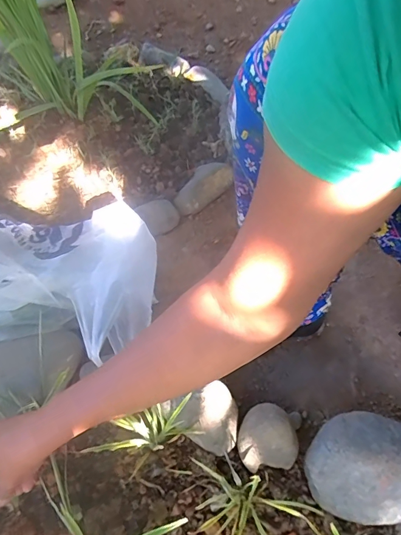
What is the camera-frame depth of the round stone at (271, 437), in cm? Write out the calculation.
Edges: (256, 405), (256, 472)
True size across the view ≈ 9.1 cm
Size in the image = 472 - 405 = 67 px
Focal length ≈ 380 px
Distance = focal length × true size / size in the image = 380 × 9.1 / 67 = 51.6 cm
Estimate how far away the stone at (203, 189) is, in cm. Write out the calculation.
Edges: (178, 211), (228, 164)
True size across the view ≈ 13.8 cm
Size in the image = √((228 - 178)² + (211 - 164)²) = 69 px
Distance = focal length × true size / size in the image = 380 × 13.8 / 69 = 76.0 cm
